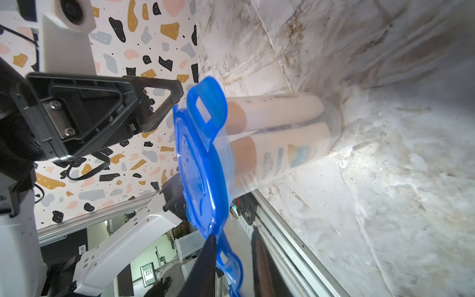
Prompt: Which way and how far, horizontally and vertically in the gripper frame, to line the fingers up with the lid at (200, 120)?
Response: 17 millimeters left; 62 millimeters up

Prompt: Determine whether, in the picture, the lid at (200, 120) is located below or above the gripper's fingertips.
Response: above

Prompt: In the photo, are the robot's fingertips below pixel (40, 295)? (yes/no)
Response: no

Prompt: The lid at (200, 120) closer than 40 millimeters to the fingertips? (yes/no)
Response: no

